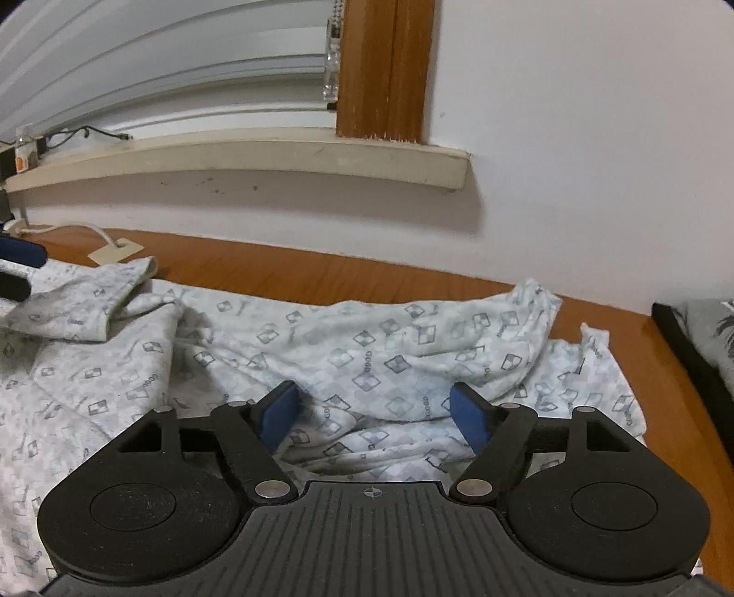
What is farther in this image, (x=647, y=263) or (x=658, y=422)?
(x=647, y=263)

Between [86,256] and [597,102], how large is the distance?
1.807ft

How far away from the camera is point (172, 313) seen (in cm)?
19.3

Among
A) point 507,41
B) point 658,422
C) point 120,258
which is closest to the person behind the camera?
point 658,422

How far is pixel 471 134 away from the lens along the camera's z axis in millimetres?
252

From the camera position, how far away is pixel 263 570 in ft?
0.117

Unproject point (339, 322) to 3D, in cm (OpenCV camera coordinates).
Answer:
(-1.8, 0.8, 18.5)

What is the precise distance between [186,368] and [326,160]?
182mm

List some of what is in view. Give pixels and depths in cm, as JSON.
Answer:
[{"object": "flat cream socket plate", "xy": [114, 251], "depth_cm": 30.9}, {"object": "garment", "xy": [367, 349], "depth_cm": 16.8}, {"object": "white wall", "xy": [574, 152], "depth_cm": 23.8}, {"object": "slatted grey blind", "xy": [160, 69], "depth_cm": 31.5}, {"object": "upright brown wooden post", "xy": [386, 69], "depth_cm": 22.6}, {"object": "long cream sill", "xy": [275, 159], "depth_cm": 25.6}]

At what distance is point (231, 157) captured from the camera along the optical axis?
26.1 centimetres

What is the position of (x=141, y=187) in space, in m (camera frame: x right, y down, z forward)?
(-0.282, -0.147, 0.333)

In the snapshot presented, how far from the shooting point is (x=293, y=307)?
227 mm

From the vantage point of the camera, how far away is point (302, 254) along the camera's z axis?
12.66 inches

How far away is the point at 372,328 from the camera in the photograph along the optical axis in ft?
0.617

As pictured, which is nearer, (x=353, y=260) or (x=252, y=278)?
(x=252, y=278)

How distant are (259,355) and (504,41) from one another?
0.293 meters

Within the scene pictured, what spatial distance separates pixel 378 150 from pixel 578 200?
18.1 centimetres

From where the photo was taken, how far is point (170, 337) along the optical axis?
0.176 meters
